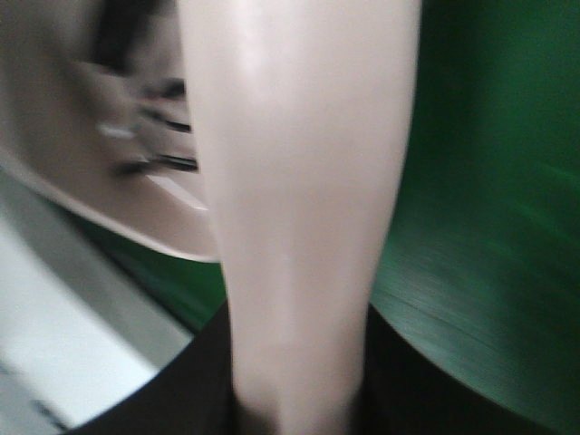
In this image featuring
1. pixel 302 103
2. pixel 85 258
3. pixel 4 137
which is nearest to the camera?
pixel 302 103

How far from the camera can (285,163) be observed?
77 millimetres

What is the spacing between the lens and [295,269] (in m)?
0.08

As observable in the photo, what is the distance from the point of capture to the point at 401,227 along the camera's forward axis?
0.685ft

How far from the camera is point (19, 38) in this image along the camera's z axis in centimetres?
19.7

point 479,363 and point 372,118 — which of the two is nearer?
point 372,118

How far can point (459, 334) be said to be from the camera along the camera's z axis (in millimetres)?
213

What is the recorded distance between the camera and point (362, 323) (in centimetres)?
8.5

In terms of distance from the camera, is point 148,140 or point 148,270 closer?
point 148,140

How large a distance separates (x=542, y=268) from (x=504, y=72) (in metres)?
0.09

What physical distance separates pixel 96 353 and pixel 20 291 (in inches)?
2.03

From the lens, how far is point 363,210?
0.265ft

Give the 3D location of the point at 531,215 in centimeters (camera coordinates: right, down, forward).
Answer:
(10.4, 0.6, 19.4)

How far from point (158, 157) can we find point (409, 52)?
159 mm

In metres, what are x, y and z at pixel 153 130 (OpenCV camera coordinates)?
(-0.065, -0.034, 0.215)

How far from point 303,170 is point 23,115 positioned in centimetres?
16.9

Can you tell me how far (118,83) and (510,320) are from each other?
214 millimetres

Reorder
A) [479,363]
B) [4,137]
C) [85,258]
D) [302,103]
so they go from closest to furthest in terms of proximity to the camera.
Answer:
[302,103] < [4,137] < [479,363] < [85,258]

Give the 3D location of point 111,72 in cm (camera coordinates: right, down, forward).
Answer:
(-8.3, -6.1, 21.1)

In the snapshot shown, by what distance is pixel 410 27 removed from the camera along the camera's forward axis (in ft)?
0.26

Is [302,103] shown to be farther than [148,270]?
No

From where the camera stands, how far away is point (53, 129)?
204 millimetres
